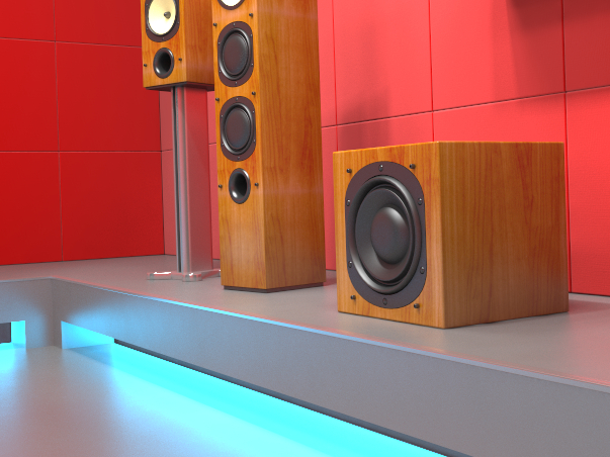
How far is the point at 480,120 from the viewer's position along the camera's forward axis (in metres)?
2.47

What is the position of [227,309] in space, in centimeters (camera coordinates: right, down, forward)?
(-18, 19, 210)

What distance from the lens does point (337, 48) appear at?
9.96ft

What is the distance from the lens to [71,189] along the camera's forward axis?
4093 mm

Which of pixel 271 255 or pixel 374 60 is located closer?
pixel 271 255

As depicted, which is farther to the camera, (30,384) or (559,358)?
(30,384)

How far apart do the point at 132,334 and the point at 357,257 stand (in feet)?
3.05

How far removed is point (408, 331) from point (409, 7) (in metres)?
1.32

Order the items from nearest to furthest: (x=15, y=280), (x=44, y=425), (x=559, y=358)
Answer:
(x=559, y=358)
(x=44, y=425)
(x=15, y=280)

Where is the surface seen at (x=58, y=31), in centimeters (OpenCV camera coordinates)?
(-112, -89, 405)

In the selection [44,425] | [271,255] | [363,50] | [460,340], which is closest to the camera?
[460,340]

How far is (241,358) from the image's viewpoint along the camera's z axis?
2.04 m

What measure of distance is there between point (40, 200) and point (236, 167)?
1798 mm

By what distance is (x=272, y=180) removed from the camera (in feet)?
8.09

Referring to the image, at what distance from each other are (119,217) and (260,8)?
2016 mm

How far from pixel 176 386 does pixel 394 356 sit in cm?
107

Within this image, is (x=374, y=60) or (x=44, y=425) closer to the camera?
(x=44, y=425)

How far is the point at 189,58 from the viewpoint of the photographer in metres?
2.87

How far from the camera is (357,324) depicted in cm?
183

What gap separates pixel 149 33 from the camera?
295 centimetres

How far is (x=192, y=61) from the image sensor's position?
9.46 ft

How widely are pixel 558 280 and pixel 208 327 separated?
83 cm

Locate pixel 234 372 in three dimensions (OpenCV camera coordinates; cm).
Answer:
(-16, 33, 207)
